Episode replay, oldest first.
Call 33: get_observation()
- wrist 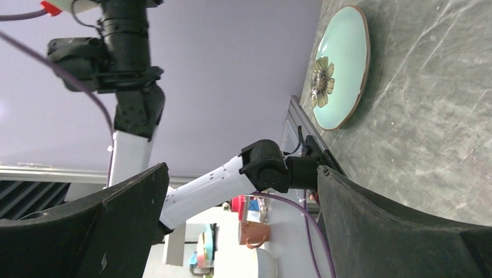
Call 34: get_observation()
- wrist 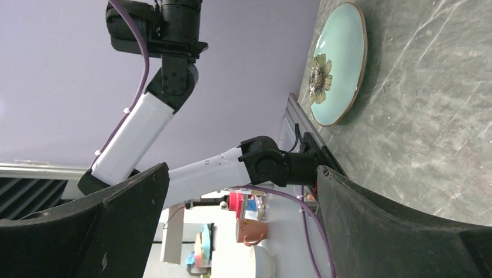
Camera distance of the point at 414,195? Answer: About 259mm.
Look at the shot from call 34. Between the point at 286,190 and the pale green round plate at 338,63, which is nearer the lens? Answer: The pale green round plate at 338,63.
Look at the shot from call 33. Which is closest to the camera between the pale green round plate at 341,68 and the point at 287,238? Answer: The pale green round plate at 341,68.
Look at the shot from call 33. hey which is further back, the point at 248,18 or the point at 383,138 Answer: The point at 248,18.
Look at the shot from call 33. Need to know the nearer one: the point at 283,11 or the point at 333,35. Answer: The point at 333,35.
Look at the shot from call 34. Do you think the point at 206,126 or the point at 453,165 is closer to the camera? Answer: The point at 453,165.
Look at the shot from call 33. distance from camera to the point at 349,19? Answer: About 388mm.
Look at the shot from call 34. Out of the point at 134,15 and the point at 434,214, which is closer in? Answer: The point at 434,214.
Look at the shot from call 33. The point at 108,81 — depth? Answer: About 352mm.
